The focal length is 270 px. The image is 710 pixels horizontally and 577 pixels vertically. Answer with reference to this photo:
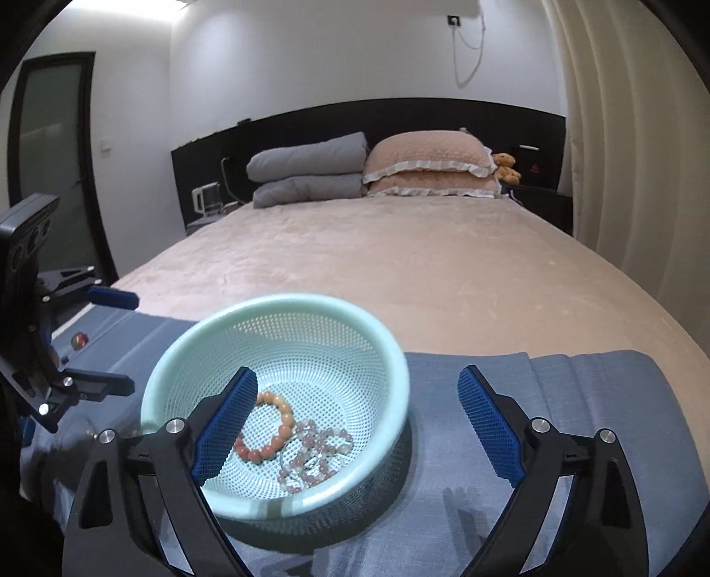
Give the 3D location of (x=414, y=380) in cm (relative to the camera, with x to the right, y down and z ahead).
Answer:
(5.8, 8.3, 25.3)

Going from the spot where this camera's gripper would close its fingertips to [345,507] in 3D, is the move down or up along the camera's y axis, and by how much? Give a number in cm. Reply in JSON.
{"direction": "down", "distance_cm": 11.4}

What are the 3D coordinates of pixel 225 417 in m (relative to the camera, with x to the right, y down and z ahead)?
(-0.045, 0.042, 0.080)

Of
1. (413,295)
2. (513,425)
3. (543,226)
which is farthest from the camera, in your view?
(543,226)

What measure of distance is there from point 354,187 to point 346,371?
45.18 inches

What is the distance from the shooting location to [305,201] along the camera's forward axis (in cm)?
129.5

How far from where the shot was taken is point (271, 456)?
189mm

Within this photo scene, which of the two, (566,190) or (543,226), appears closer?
(543,226)

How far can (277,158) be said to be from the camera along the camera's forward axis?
47.78 inches

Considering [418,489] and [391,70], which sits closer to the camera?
[418,489]

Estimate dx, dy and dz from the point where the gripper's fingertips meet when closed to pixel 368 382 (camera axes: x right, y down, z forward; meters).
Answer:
(0.010, 0.036, 0.090)

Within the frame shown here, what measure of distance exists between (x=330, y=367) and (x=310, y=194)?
1158mm

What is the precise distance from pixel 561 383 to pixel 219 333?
1.139 ft

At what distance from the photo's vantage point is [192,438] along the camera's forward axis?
0.064m

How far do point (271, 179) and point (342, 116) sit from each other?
61.1cm

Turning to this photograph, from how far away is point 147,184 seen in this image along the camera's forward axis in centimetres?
149.5

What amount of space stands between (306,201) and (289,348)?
1.159 meters

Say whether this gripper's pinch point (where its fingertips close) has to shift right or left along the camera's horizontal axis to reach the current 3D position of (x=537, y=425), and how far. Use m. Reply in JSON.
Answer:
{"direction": "right", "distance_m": 0.057}

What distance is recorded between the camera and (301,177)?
1.244 m

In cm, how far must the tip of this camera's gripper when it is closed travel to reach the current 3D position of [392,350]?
6.7

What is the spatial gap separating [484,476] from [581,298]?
0.357 metres

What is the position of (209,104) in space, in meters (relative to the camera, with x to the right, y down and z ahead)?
(-1.114, -1.461, 1.477)

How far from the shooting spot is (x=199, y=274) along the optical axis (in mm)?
564

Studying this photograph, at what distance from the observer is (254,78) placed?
4.477 ft

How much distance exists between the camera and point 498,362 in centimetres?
25.2

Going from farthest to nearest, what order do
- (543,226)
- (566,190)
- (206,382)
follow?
(566,190), (543,226), (206,382)
